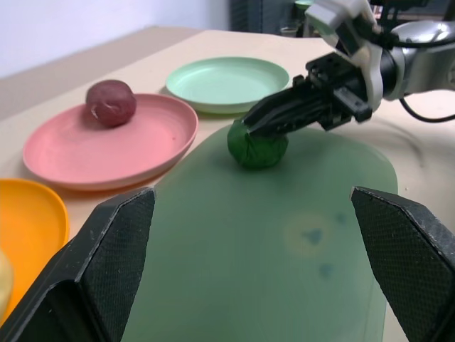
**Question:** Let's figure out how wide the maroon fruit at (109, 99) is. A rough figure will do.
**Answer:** 6 centimeters.

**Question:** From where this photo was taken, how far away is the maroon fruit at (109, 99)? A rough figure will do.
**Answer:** 35 centimeters.

